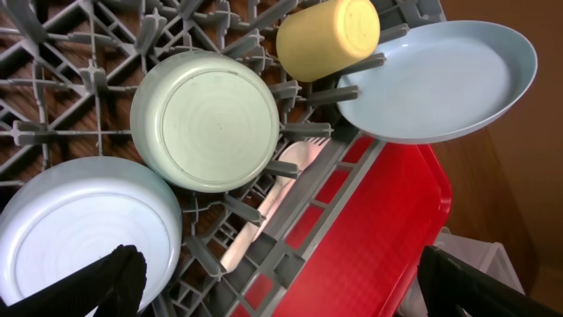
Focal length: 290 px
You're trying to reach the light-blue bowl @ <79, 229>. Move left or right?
left
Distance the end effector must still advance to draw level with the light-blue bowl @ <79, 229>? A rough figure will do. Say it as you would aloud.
sixty-two millimetres
